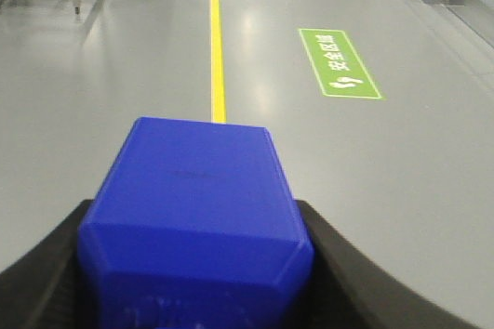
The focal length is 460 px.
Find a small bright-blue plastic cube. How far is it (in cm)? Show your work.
Location: (194, 243)
Edges: (79, 235), (308, 238)
Size in the image = sqrt((308 - 79)^2 + (238 - 235)^2) = 229 px
Actual size: about 4.6 cm
Distance from the camera = focal length * actual size / size in the image = 460 * 4.6 / 229 = 9.2 cm
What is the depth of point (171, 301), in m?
0.088
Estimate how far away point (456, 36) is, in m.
2.794
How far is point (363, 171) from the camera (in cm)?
168.8
